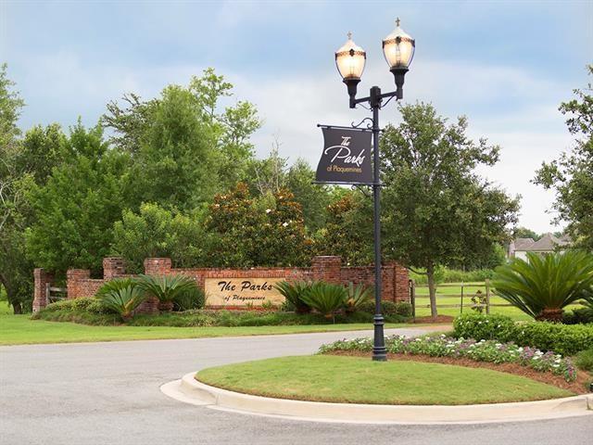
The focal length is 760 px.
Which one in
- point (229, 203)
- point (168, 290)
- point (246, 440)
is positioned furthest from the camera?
point (229, 203)

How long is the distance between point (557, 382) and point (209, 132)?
30405 mm

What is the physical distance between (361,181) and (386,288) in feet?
55.0

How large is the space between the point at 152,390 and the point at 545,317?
759 cm

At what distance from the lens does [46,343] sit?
20.1m

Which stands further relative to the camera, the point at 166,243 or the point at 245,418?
the point at 166,243

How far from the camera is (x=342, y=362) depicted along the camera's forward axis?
11.9m

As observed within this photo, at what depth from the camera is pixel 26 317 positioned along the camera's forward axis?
34156 mm

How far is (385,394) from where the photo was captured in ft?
31.5

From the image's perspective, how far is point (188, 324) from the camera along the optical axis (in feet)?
85.0

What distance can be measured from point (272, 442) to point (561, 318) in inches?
339

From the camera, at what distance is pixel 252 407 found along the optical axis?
971cm

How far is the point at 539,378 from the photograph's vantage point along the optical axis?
10.9 m

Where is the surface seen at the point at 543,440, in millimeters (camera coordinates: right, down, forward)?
(2597, 2295, 7957)

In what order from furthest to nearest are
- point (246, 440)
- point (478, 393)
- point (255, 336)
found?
point (255, 336)
point (478, 393)
point (246, 440)

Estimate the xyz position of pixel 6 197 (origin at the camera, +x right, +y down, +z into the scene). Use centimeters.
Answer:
(-1667, -147, 4356)

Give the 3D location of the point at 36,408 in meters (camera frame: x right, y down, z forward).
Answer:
(-3.41, 2.44, 9.93)

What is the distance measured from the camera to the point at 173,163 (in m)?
36.3

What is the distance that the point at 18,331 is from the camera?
24625 millimetres

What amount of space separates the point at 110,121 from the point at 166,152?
58.0ft

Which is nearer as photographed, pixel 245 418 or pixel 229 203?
pixel 245 418

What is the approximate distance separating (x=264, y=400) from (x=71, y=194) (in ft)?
91.9

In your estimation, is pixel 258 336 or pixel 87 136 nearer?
pixel 258 336
